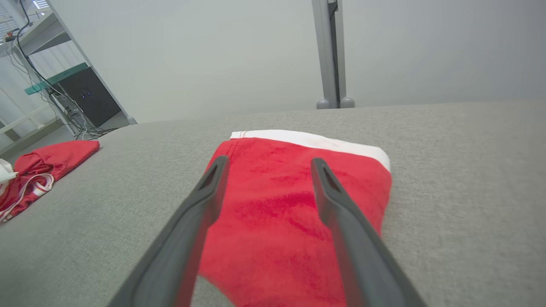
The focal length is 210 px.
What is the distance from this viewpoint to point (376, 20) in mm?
472

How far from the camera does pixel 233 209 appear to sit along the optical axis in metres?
0.164

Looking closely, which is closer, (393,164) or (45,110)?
(393,164)

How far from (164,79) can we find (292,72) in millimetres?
520

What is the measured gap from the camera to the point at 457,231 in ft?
0.494

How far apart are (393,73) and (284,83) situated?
29.9 centimetres

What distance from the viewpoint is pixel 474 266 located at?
0.430ft

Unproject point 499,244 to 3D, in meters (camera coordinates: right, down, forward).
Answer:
(0.159, 0.066, 0.136)

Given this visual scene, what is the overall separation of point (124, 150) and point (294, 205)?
0.422 metres

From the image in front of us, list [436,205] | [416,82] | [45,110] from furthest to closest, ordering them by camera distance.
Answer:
[45,110] → [416,82] → [436,205]

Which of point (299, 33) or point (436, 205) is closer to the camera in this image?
point (436, 205)

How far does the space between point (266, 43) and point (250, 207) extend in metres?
0.554

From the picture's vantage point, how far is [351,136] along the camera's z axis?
0.271 meters

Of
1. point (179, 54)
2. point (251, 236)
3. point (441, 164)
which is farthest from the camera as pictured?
point (179, 54)

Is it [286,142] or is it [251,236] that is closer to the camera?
[251,236]

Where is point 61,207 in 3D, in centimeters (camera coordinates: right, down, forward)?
(-33.5, 8.9, 31.8)

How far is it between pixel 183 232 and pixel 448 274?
16.9 centimetres

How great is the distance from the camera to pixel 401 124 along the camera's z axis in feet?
0.890

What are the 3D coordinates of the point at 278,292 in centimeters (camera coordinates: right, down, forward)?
(0.4, 7.1, 10.4)

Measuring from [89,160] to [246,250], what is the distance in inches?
18.93

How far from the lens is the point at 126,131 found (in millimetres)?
544

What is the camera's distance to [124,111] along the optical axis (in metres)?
1.045

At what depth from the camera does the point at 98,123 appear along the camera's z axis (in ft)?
5.878
